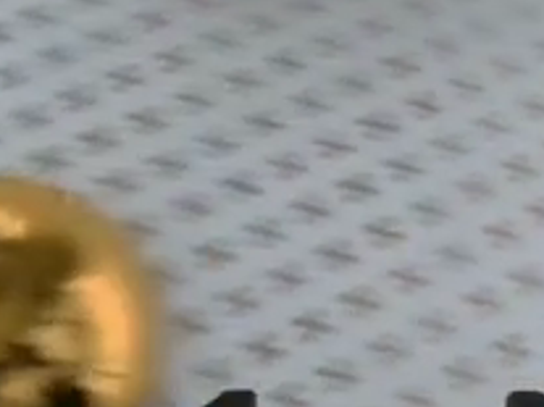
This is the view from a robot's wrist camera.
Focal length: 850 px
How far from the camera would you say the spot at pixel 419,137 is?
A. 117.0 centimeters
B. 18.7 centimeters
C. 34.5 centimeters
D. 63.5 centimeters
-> B
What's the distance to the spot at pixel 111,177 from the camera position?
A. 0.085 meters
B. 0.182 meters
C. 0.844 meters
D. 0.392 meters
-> B
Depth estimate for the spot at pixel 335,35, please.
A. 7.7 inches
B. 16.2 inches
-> A
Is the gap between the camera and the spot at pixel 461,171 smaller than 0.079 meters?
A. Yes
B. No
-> B
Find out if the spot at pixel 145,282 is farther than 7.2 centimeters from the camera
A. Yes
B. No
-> A
